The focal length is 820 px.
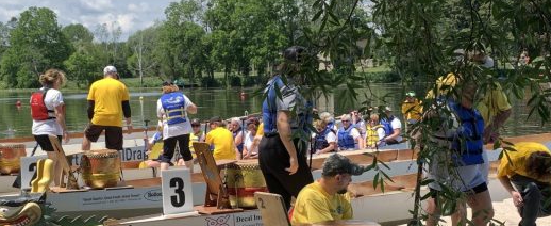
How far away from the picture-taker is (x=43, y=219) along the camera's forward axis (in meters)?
6.98

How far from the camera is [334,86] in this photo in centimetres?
460

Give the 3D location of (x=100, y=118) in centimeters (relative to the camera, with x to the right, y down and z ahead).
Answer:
(-259, 9, 1209)

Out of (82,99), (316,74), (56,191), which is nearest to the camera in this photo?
(316,74)

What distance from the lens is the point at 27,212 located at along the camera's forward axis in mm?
5798

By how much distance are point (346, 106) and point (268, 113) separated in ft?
7.41

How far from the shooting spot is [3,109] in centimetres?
5306

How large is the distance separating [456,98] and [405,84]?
12.2 inches

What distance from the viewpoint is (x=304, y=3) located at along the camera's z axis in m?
5.69

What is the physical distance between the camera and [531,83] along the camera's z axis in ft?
14.2

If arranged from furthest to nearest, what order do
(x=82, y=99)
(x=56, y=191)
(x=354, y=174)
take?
1. (x=82, y=99)
2. (x=56, y=191)
3. (x=354, y=174)

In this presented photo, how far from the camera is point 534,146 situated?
8.11 meters

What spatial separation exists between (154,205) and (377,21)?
7.06 meters

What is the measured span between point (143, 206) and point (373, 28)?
23.6 ft

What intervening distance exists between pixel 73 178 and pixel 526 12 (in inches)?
304

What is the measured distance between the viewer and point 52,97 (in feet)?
36.3

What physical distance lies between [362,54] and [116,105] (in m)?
7.77

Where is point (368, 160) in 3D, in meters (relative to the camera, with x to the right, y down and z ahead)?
(1.61, 0.83, 14.39)

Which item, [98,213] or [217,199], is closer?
[217,199]

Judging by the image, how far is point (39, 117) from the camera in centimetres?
1120

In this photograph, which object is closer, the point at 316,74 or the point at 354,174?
the point at 316,74

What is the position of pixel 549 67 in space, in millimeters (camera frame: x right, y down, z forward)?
(1421, -233, 4378)

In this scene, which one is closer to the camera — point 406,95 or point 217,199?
point 406,95
